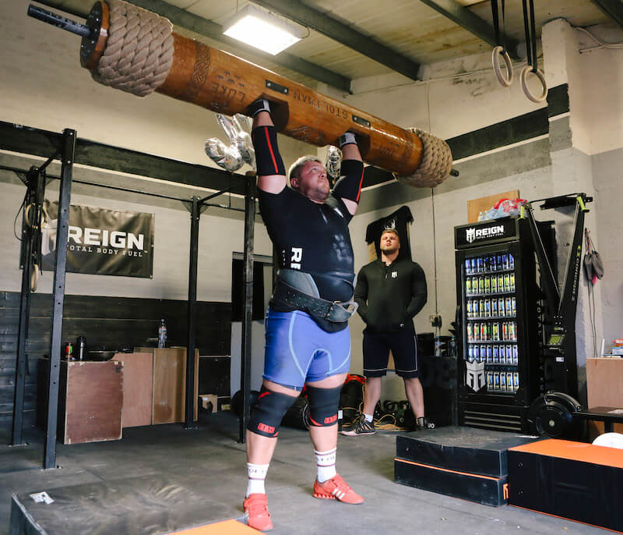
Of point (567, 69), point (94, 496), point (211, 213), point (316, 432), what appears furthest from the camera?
point (211, 213)

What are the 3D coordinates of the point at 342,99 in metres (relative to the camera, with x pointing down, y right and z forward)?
(-2.32, 0.42, 7.15)

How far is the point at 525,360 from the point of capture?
424 centimetres

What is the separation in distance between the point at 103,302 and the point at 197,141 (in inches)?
93.1

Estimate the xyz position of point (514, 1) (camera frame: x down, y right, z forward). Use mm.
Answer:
(-2368, 1806, 4609)

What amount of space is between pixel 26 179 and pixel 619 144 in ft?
18.7

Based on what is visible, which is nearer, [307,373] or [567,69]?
[307,373]

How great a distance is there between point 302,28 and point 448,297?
3273mm

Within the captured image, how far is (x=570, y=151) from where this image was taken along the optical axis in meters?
4.59

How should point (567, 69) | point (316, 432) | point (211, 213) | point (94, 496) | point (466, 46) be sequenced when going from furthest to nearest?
point (211, 213), point (466, 46), point (567, 69), point (316, 432), point (94, 496)

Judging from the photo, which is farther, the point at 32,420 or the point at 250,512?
the point at 32,420

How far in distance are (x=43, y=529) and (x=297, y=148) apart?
6508 mm

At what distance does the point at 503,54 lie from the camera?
333cm

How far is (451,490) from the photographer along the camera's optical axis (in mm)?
2680

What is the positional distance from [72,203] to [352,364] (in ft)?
12.7

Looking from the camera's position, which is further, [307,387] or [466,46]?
[466,46]

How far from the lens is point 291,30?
5023mm

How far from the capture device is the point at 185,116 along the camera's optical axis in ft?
21.5

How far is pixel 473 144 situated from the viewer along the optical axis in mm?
5559

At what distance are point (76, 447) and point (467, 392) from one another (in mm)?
3332

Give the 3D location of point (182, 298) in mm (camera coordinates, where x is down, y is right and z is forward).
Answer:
(374, -1568, 6297)

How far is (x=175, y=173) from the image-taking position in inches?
253

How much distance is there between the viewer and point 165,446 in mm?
4227
